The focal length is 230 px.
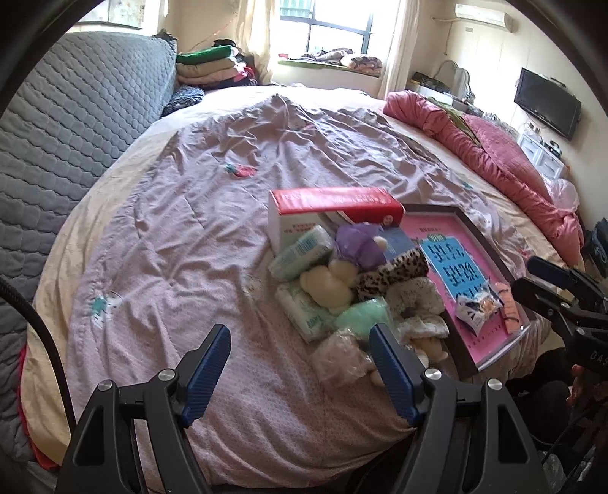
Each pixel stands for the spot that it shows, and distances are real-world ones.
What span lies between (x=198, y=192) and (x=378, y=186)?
1.247ft

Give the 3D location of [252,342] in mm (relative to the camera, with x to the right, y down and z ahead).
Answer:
(-53, 82, 237)

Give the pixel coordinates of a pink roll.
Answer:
(507, 304)

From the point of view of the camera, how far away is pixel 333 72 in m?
2.166

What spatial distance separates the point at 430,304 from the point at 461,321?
9.2 centimetres

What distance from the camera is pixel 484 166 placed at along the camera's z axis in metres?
0.692

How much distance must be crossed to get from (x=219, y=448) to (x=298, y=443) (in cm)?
7.5

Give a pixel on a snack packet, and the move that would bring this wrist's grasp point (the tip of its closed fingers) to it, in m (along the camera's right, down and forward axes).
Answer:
(477, 305), offset (0.251, 0.022, 0.131)

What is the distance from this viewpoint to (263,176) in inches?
18.35

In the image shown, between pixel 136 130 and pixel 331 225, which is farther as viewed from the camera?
pixel 136 130

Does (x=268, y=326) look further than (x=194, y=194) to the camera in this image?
No

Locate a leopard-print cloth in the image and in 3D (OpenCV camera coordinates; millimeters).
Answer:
(395, 269), at (95, 4, 226)

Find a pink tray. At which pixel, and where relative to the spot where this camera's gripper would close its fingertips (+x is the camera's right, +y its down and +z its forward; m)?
(487,249), offset (0.378, -0.067, 0.233)

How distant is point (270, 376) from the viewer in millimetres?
216

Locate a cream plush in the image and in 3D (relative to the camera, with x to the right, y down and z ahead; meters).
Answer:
[330,283], at (0.030, 0.018, 0.246)

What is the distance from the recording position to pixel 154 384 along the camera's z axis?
0.211 ft

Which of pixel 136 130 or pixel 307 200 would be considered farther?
pixel 136 130

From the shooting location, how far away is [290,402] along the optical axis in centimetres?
20.0

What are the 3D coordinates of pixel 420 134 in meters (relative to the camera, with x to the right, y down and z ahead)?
(0.585, -0.650, 0.911)

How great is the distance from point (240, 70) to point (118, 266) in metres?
1.842

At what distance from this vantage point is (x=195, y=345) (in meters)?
0.221

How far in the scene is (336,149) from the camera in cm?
57.9

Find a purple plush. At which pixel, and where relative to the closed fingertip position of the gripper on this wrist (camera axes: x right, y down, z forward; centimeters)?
[358, 243], offset (6.0, -5.9, 10.9)
